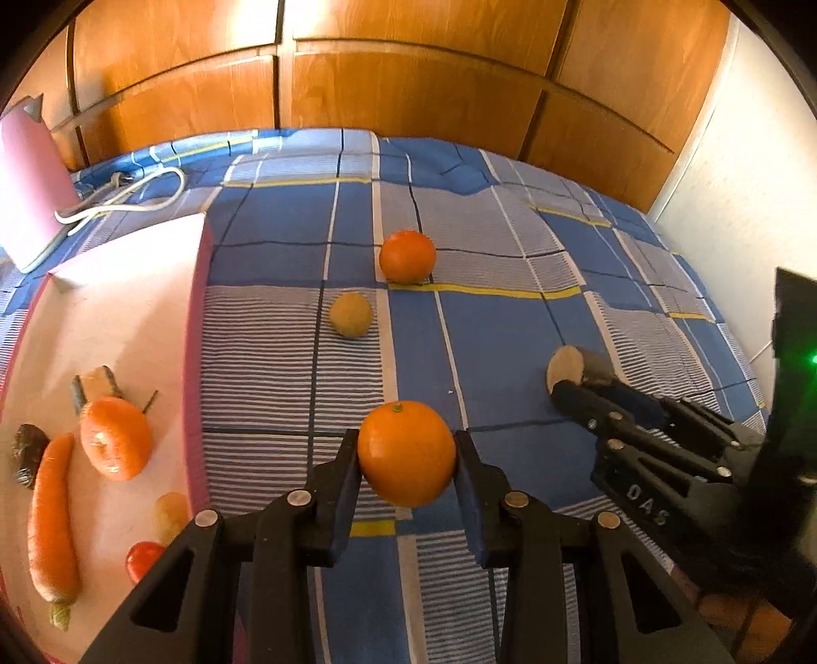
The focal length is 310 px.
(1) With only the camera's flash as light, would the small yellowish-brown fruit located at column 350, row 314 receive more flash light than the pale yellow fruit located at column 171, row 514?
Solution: no
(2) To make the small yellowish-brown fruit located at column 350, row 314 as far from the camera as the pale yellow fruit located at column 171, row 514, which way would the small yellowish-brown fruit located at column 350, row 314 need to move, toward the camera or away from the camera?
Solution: toward the camera
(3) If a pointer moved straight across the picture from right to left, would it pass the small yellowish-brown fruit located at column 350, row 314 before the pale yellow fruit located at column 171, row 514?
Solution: yes
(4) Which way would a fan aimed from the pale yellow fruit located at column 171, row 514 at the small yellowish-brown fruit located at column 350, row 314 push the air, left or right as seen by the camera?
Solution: right
